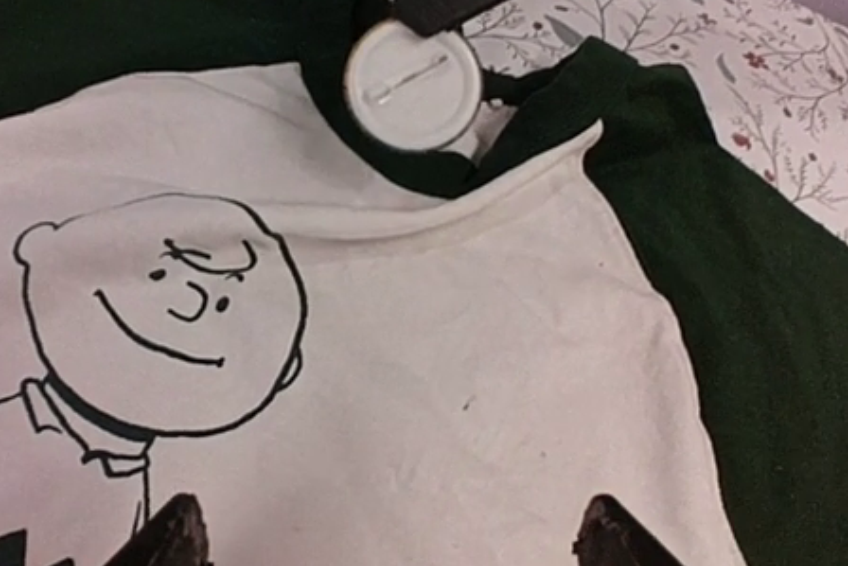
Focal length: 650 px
Is the x-value of the dark collar larger than that of the brooch in the image?
=> Yes
Sweeping your eyes across this photo in one direction, from which side, right or left, should you start so that the brooch is seen before the dark collar?
=> Left
